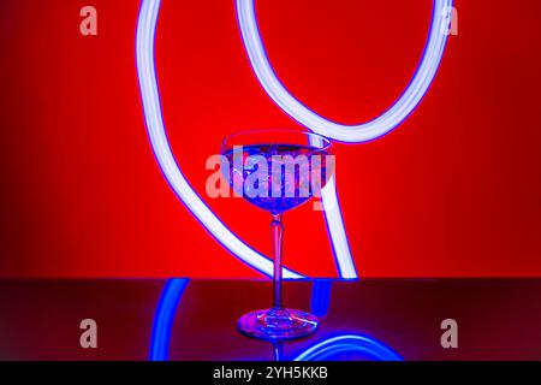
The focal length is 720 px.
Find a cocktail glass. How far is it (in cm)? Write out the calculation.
Pixel: (277, 193)
Opposite edges: (277, 130), (277, 339)
Size in pixels = 339 − 130 = 209 px
Actual size ≈ 17.6 cm
Depth = focal length × actual size ÷ size in pixels = 720 × 17.6 ÷ 209 = 60.6 cm
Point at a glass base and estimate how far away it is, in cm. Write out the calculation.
Pixel: (278, 324)
Opposite edges: (237, 325), (316, 324)
Size in pixels = √((316 − 237)² + (325 − 324)²) = 79 px
Actual size ≈ 6.7 cm
Depth = focal length × actual size ÷ size in pixels = 720 × 6.7 ÷ 79 = 61.1 cm
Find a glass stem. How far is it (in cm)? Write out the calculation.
Pixel: (277, 259)
Opposite edges: (277, 214), (278, 309)
Size in pixels = √((278 − 277)² + (309 − 214)²) = 95 px
Actual size ≈ 8.2 cm
Depth = focal length × actual size ÷ size in pixels = 720 × 8.2 ÷ 95 = 62.1 cm
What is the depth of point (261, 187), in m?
0.594
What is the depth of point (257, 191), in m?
0.599
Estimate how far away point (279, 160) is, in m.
0.587
